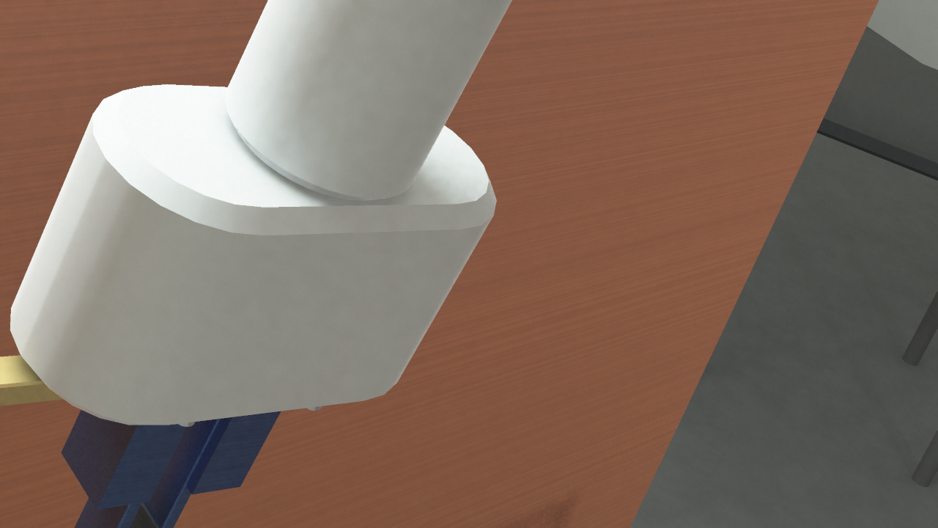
camera depth of pixel (245, 152) (cm) ... 33.5
pixel (936, 442) depth estimate (cm) ... 245.7
pixel (415, 477) distance from viewpoint (cm) ... 73.4
range to pixel (738, 308) (cm) ... 279.4
closest to lens, pixel (799, 496) or pixel (420, 338) ... pixel (420, 338)
